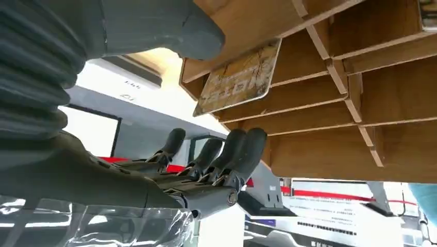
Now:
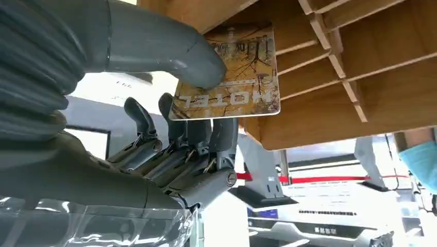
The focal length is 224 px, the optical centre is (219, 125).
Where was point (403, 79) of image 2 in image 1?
[425, 128]
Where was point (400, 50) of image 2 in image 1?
[426, 104]
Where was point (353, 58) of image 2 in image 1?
[372, 103]
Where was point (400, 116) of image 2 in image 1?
[416, 168]
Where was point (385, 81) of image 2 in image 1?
[405, 126]
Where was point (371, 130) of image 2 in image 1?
[381, 178]
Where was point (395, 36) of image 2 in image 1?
[423, 88]
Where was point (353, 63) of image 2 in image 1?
[372, 108]
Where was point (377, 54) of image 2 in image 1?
[399, 104]
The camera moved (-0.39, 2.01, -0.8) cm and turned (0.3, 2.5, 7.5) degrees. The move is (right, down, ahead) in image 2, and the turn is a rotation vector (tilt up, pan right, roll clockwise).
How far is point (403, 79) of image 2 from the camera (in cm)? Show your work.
In image 1: (425, 128)
Lens distortion: small
With the camera's turn undone = (425, 128) rotated by (-0.3, -2.5, -7.5) degrees = (406, 104)
Disparity in y = 104 - 79 = 25 px
Pixels from centre = 104 - 125 = -21 px
Depth = (focal length × move down - pixels from centre × move ahead) / disparity = (224 × 2.01 - (-21) × (-0.8)) / 25 = (450.24 - 16.8) / 25 = 433.44 / 25 = 17.3 cm
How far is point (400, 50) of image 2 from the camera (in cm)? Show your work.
In image 1: (426, 104)
Lens distortion: small
With the camera's turn undone = (426, 104) rotated by (-0.3, -2.5, -7.5) degrees = (404, 81)
Disparity in y = 81 - 50 = 31 px
Pixels from centre = 81 - 125 = -44 px
Depth = (focal length × move down - pixels from centre × move ahead) / disparity = (224 × 2.01 - (-44) × (-0.8)) / 31 = (450.24 - 35.2) / 31 = 415.04 / 31 = 13.4 cm
